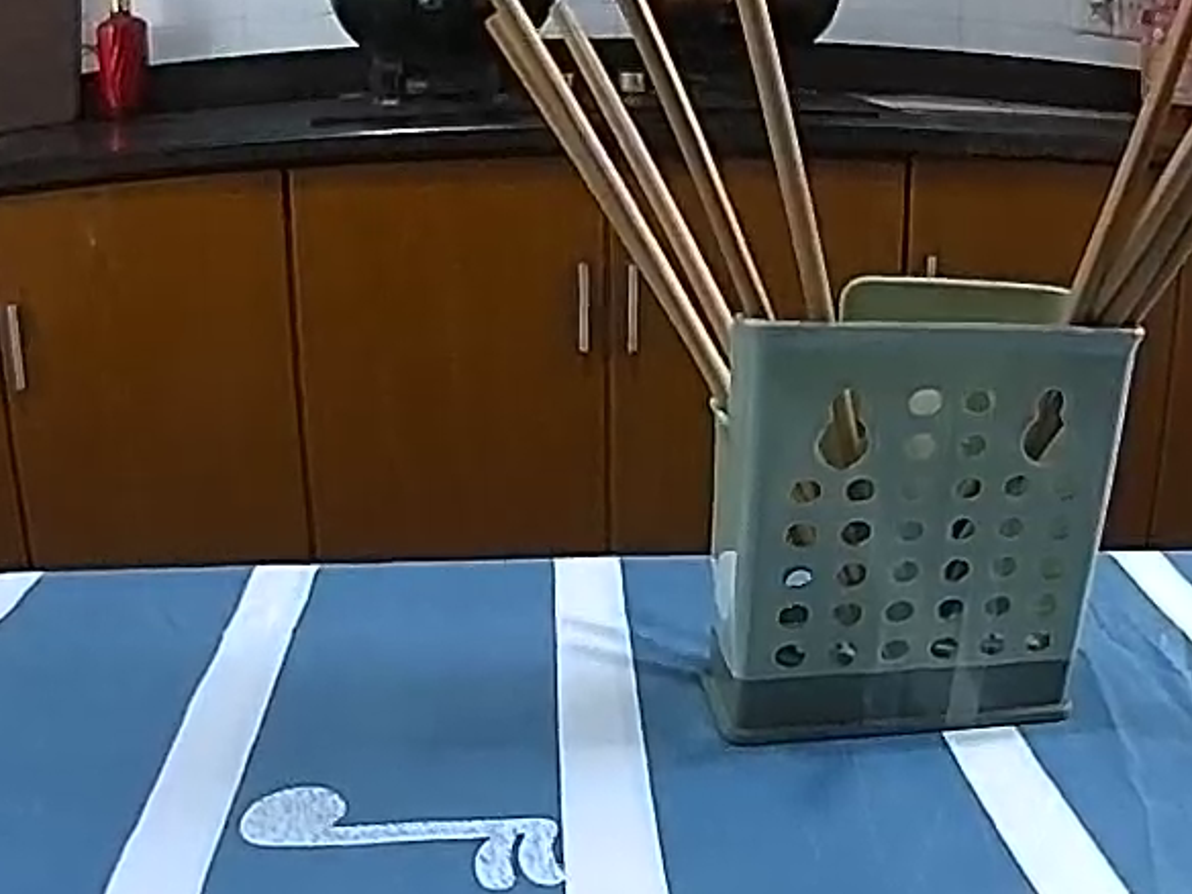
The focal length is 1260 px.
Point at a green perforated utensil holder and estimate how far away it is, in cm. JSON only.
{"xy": [915, 454], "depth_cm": 38.4}
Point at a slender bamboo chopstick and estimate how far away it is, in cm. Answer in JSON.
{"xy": [519, 39], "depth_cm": 38.6}
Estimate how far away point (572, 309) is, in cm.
150.9
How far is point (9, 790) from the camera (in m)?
0.383
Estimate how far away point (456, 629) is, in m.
0.499
